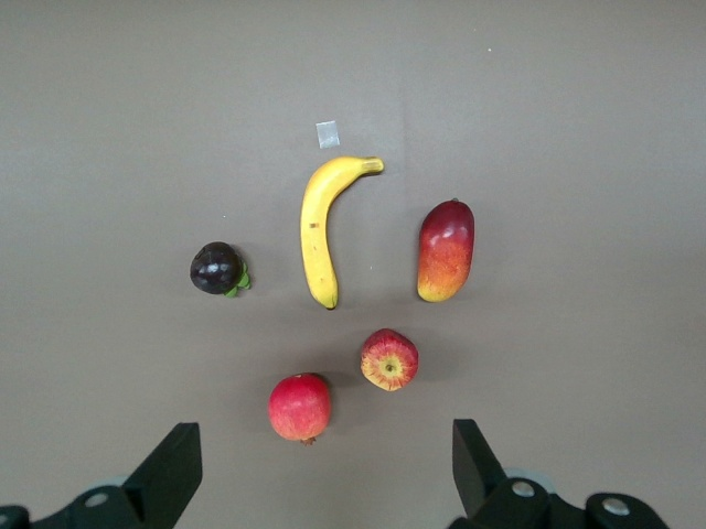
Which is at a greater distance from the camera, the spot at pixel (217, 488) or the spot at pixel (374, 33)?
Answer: spot at pixel (217, 488)
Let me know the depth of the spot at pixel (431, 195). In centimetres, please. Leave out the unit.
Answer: 52.4
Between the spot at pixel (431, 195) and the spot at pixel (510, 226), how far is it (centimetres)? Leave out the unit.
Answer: 10.5
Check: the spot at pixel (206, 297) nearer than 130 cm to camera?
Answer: Yep.
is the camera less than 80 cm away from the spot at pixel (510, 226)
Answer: Yep.
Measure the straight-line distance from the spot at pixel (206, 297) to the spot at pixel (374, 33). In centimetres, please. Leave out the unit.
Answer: 38.1
